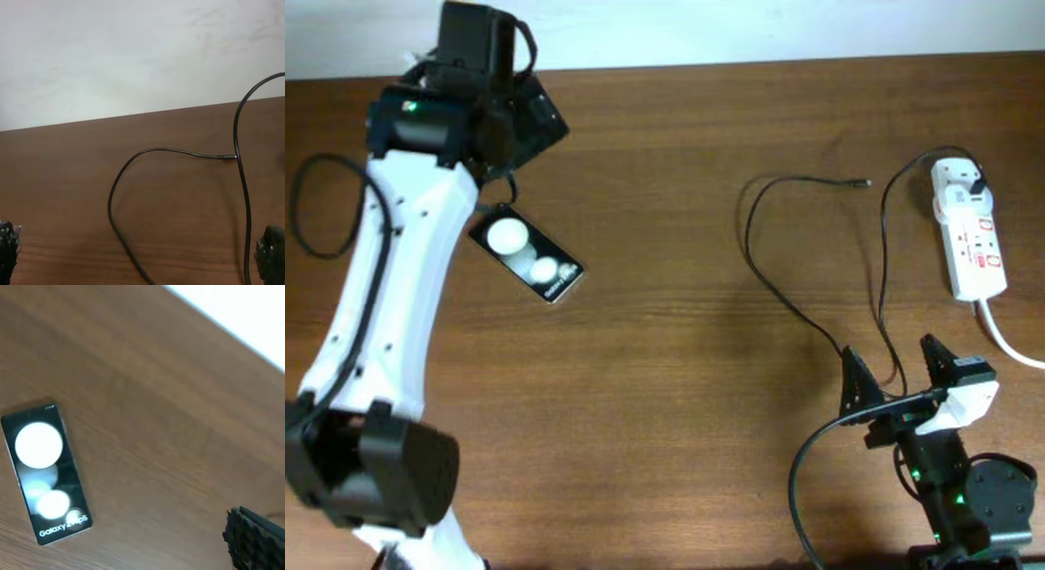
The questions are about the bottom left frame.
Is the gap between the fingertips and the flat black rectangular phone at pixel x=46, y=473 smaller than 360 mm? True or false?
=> true
